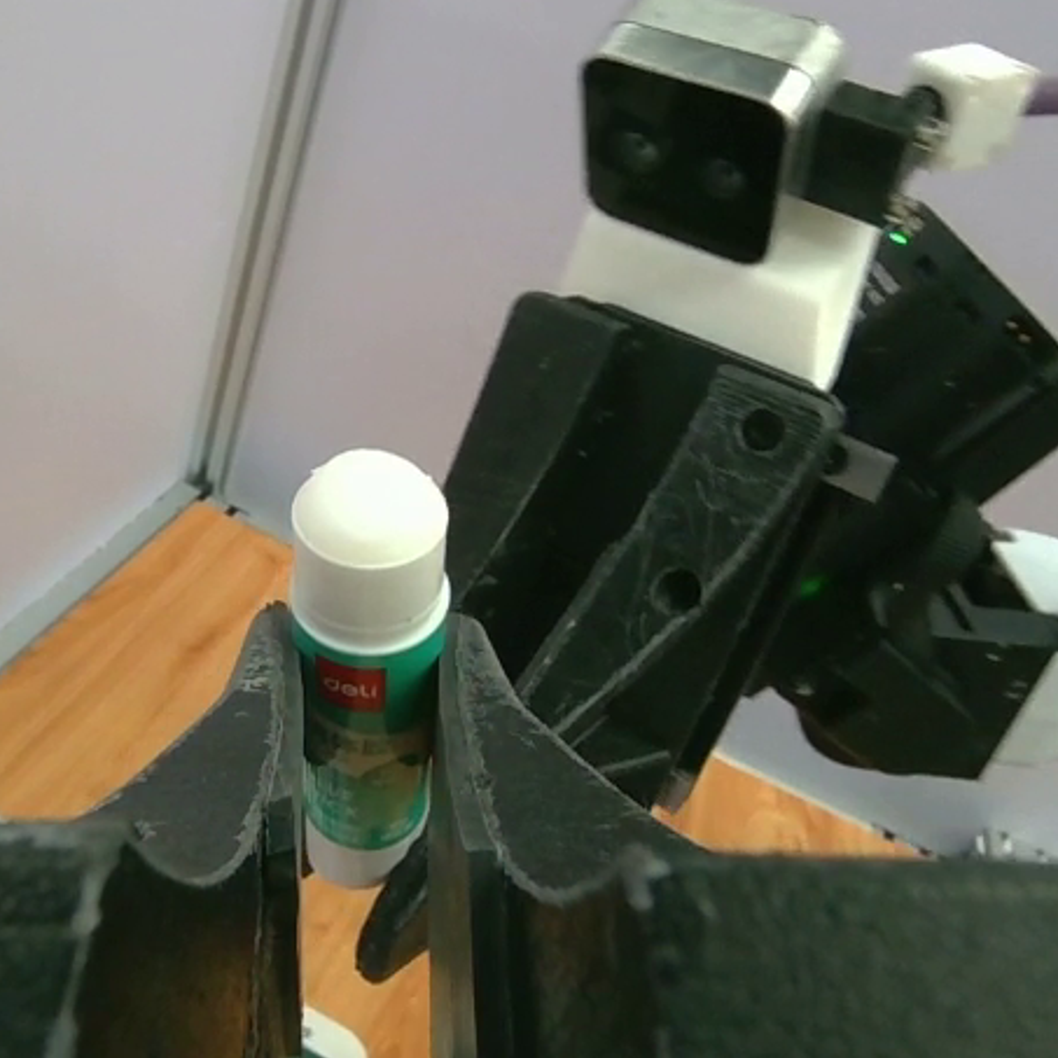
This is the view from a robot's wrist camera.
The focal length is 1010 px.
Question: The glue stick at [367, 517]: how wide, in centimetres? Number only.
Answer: 1.6

